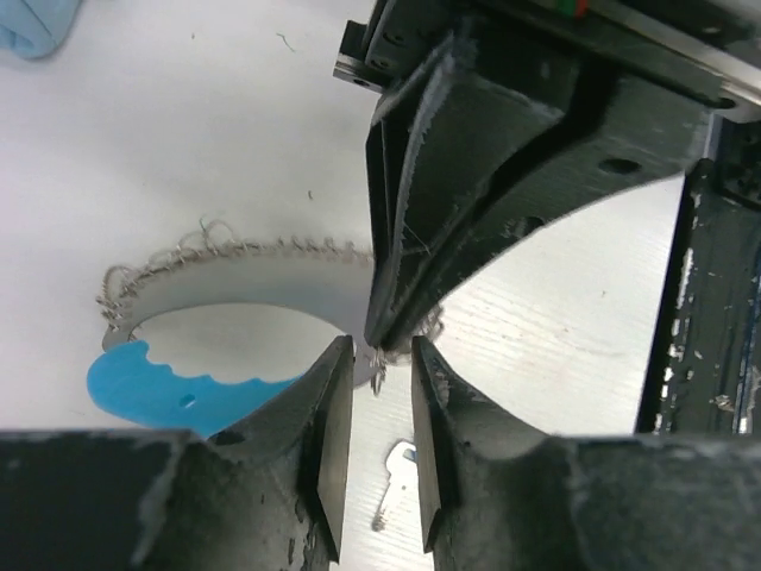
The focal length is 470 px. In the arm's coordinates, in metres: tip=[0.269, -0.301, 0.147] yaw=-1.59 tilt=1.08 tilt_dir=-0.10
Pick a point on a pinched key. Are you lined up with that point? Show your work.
Pinched key: at (400, 463)
Spot straight below the gripper: (375, 347)
Offset right in the image: about 0.030 m
Offset up in the image: about -0.059 m
Image right, in the arm's axes = (cos(yaw), sin(yaw)) = (cos(-1.59), sin(-1.59)) = (-0.019, -1.000)
Image up, in the arm's axes = (-sin(yaw), cos(yaw)) = (1.000, -0.019)
Move = offset right * image right + offset up * image up = 0.030 * (-0.019, -1.000) + (-0.059) * (1.000, -0.019) = (-0.060, -0.029) m
Target = tip + move = (0.269, -0.301) + (-0.060, -0.029) = (0.209, -0.330) m
Distance to move = sqrt((-0.060)^2 + (-0.029)^2) = 0.067 m
Lined up (within 0.02 m)? 0.067 >= 0.02, so no
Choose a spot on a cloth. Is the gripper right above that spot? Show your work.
Cloth: at (36, 26)
Spot straight below the gripper: (375, 347)
Offset right in the image: about -0.176 m
Offset up in the image: about 0.178 m
Image right, in the arm's axes = (cos(yaw), sin(yaw)) = (cos(-1.59), sin(-1.59)) = (-0.019, -1.000)
Image up, in the arm's axes = (-sin(yaw), cos(yaw)) = (1.000, -0.019)
Move = offset right * image right + offset up * image up = -0.176 * (-0.019, -1.000) + 0.178 * (1.000, -0.019) = (0.181, 0.173) m
Target = tip + move = (0.269, -0.301) + (0.181, 0.173) = (0.450, -0.128) m
Distance to move = sqrt(0.181^2 + 0.173^2) = 0.250 m
Lined up (within 0.02 m)? 0.250 >= 0.02, so no
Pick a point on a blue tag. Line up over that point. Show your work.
Blue tag: at (140, 391)
Spot straight below the gripper: (375, 347)
Offset right in the image: about -0.090 m
Offset up in the image: about -0.017 m
Image right, in the arm's axes = (cos(yaw), sin(yaw)) = (cos(-1.59), sin(-1.59)) = (-0.019, -1.000)
Image up, in the arm's axes = (-sin(yaw), cos(yaw)) = (1.000, -0.019)
Move = offset right * image right + offset up * image up = -0.090 * (-0.019, -1.000) + (-0.017) * (1.000, -0.019) = (-0.015, 0.090) m
Target = tip + move = (0.269, -0.301) + (-0.015, 0.090) = (0.254, -0.211) m
Distance to move = sqrt((-0.015)^2 + 0.090^2) = 0.091 m
Already lined up (within 0.02 m)? 0.091 >= 0.02, so no
